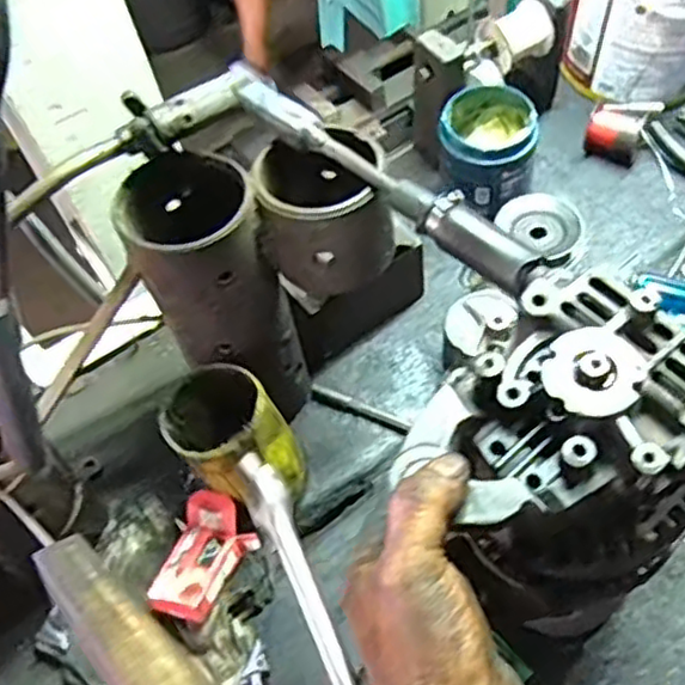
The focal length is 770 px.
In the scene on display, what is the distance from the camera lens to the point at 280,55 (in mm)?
2332

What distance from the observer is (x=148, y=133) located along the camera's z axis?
1.662 ft

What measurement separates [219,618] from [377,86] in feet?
2.460

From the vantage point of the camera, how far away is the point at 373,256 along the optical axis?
54.5cm

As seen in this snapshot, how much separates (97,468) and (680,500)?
0.483 metres

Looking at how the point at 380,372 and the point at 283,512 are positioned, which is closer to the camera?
the point at 283,512

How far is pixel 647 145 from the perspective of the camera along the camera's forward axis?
76.4cm

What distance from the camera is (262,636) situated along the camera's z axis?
22.77 inches

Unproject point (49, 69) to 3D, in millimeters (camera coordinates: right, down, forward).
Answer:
(-250, -235, 711)

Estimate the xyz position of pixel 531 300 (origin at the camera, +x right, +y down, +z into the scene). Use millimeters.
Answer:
(94, -21, 379)

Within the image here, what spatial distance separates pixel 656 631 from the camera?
1.771 ft

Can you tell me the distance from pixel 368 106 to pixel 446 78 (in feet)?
1.222

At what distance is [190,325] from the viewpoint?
55.5 centimetres

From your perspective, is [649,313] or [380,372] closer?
[649,313]

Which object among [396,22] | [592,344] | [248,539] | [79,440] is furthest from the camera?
[396,22]

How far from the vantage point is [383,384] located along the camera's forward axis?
683 millimetres

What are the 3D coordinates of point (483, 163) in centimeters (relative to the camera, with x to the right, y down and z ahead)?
(13.2, -16.6, 71.4)

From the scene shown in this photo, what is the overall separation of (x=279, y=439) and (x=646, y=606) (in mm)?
302

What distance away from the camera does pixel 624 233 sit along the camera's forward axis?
744mm

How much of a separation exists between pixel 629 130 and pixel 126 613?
0.689 m

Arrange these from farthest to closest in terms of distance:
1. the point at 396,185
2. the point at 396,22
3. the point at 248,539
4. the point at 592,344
the point at 396,22 → the point at 248,539 → the point at 396,185 → the point at 592,344

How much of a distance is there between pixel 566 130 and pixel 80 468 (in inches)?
23.76

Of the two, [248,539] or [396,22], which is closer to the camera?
[248,539]
